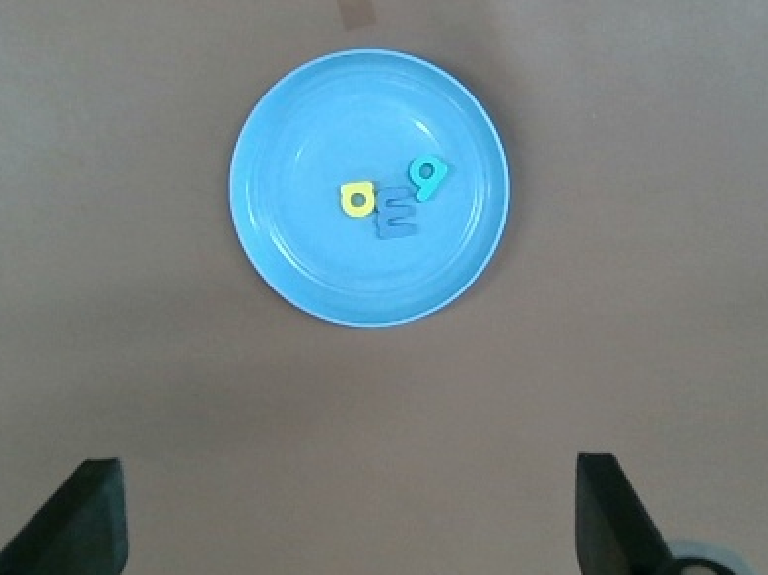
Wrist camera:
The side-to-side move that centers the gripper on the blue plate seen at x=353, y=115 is 26 millimeters to the left.
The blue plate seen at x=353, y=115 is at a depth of 556 millimeters.
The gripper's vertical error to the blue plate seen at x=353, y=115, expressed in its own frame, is 76 millimeters up.
